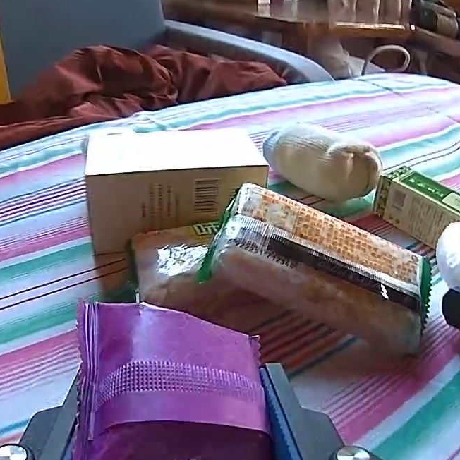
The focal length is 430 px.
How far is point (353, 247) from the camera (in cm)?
18.7
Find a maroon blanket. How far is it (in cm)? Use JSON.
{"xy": [97, 85], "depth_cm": 53.3}
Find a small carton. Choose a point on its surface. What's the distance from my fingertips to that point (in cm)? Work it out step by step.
Where the fingertips would meet: pixel (178, 370), depth: about 13.1 cm
Small carton: pixel (144, 180), depth: about 22.1 cm
Forward = object depth - fingertip depth = 22.1 - 13.1 = 9.0 cm
Right of the fingertips: about -1.8 cm
Down from the fingertips: about -7.4 cm
Straight-line distance = sqrt(forward^2 + right^2 + down^2) = sqrt(9.0^2 + (-1.8)^2 + (-7.4)^2) = 11.8 cm
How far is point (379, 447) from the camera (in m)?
0.14
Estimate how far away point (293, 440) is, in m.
0.08
